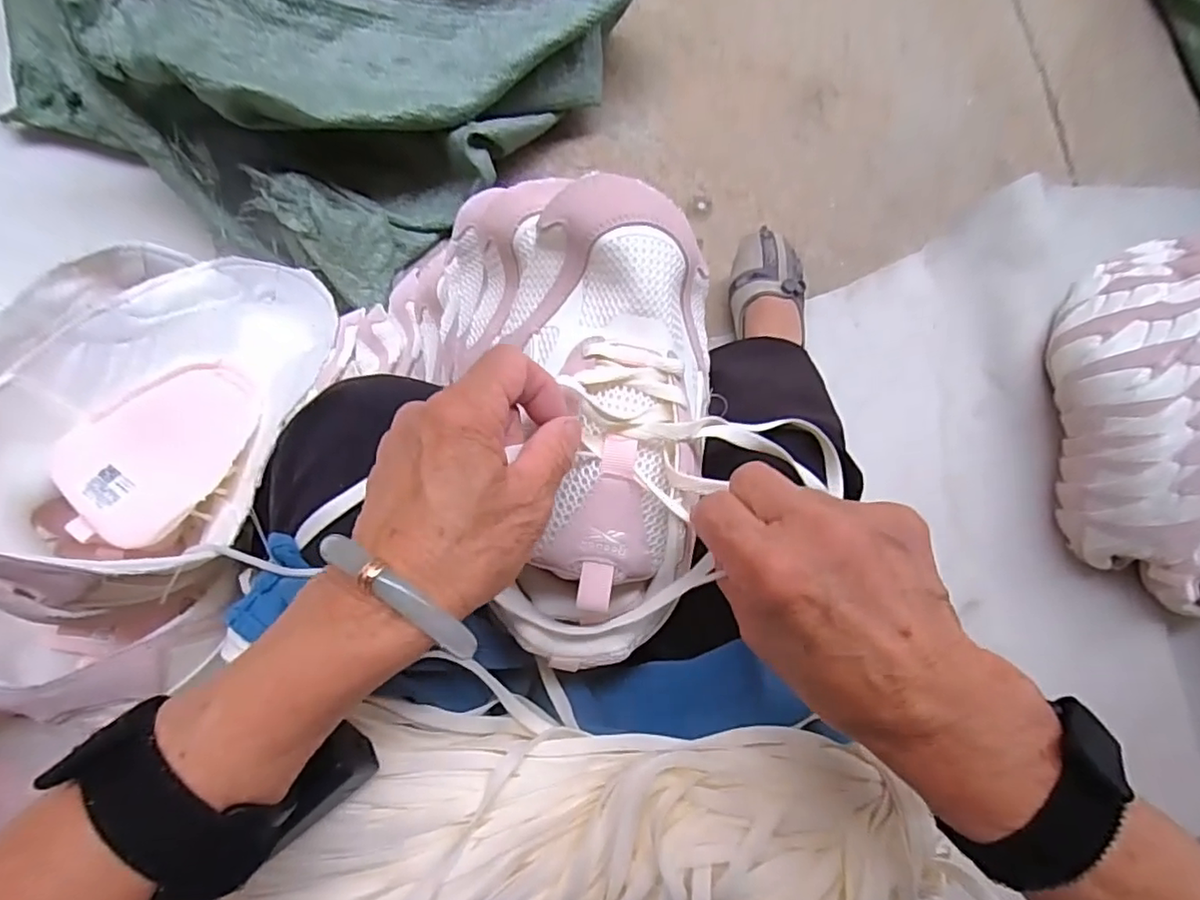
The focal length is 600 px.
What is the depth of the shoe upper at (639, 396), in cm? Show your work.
Opposite edges: (577, 178), (593, 667)
Physical size ~ 26.2 cm
Size in pixels = sqrt((593 - 577)**2 + (667 - 178)**2) = 489 px
Distance = focal length * physical size / size in pixels = 600 * 26.2 / 489 = 32.1 cm
